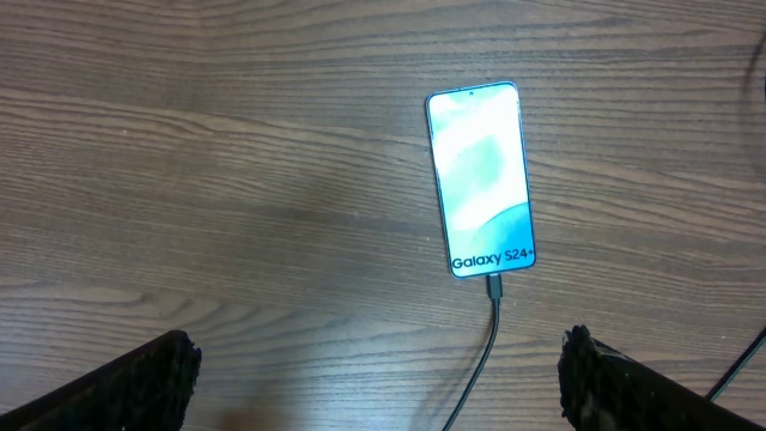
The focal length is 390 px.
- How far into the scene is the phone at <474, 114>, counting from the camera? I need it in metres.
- About 0.319 metres
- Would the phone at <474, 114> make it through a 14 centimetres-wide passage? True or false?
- True
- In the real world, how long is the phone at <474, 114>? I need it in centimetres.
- About 15.7 centimetres
